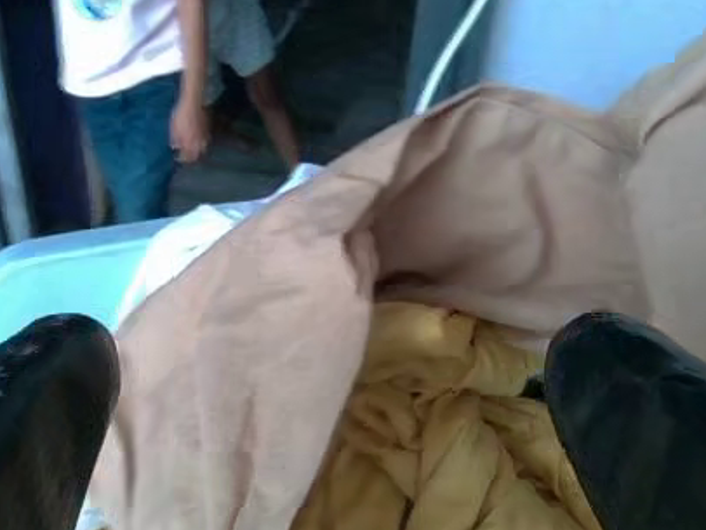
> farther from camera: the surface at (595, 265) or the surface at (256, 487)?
surface at (595, 265)
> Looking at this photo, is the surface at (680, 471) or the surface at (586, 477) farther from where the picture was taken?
surface at (586, 477)
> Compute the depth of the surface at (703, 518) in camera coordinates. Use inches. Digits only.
2.8
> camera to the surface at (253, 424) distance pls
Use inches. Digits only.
7.4
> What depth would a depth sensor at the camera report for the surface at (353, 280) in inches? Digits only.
7.9
